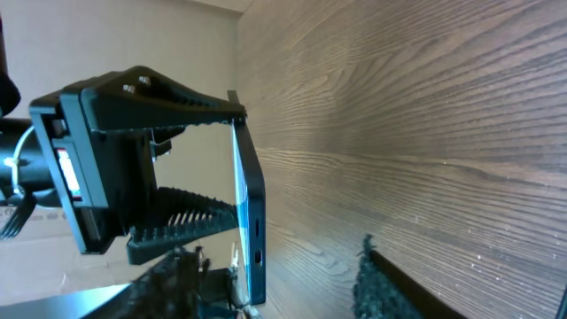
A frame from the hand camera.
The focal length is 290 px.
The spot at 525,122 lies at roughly 21.9 cm from the camera.
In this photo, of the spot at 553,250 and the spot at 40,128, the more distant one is the spot at 553,250.
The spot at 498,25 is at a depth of 23.5 cm.
